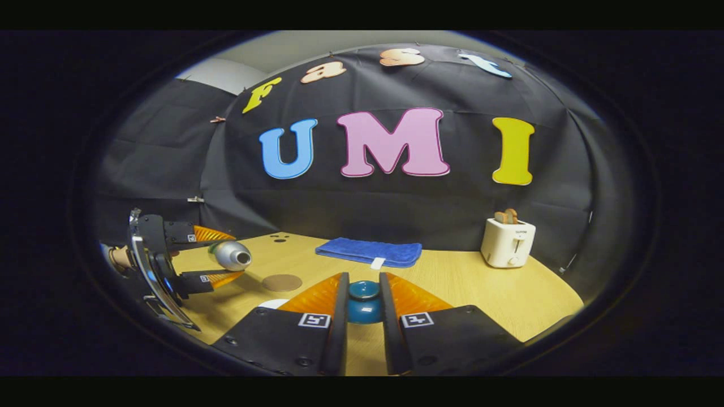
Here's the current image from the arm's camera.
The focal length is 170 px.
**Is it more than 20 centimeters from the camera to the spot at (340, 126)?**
Yep

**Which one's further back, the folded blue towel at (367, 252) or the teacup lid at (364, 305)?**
folded blue towel

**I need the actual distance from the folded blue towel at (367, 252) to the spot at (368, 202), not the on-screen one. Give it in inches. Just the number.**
7.5

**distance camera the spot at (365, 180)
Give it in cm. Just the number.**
55.7

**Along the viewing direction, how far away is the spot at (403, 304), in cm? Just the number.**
8.7

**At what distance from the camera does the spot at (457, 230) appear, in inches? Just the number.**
19.5

